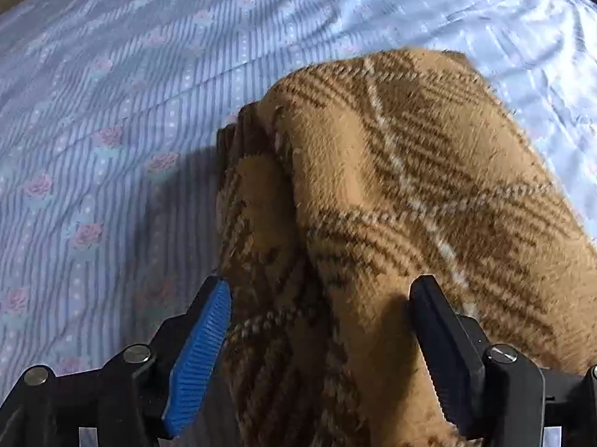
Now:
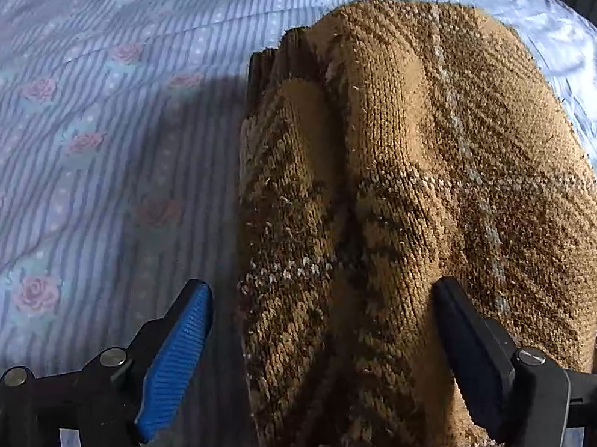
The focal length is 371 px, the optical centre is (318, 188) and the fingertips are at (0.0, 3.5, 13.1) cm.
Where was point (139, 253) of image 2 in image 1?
[147, 327]
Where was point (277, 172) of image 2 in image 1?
[239, 244]
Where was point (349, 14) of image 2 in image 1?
[287, 86]
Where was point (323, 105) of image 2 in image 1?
[275, 173]
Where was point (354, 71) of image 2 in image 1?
[295, 137]
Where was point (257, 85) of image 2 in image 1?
[223, 160]
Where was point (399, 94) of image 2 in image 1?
[336, 150]
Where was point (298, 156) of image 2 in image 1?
[255, 227]
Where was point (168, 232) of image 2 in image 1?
[168, 306]
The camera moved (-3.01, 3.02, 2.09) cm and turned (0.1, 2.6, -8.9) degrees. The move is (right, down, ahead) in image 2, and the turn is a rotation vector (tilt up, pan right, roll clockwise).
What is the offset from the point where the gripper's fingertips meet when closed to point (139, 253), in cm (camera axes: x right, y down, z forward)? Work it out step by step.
Match in image 1: (147, 327)
Lens distortion: too large to triangulate
Depth ≈ 14.2 cm
Right of the camera ≈ -7.6 cm
Down from the camera ≈ 2.8 cm
Offset = (right, down, depth) − fingertips = (-7.6, 2.8, 14.2) − (0.0, 3.5, 13.1) = (-7.6, -0.7, 1.1) cm
Between the fingers? no
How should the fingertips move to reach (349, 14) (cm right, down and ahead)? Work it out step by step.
Match in image 1: (287, 86)
Lens distortion: too large to triangulate
Depth ≈ 16.1 cm
Right of the camera ≈ 1.4 cm
Down from the camera ≈ -8.2 cm
Offset = (right, down, depth) − fingertips = (1.4, -8.2, 16.1) − (0.0, 3.5, 13.1) = (1.4, -11.7, 3.0) cm
Between the fingers? no
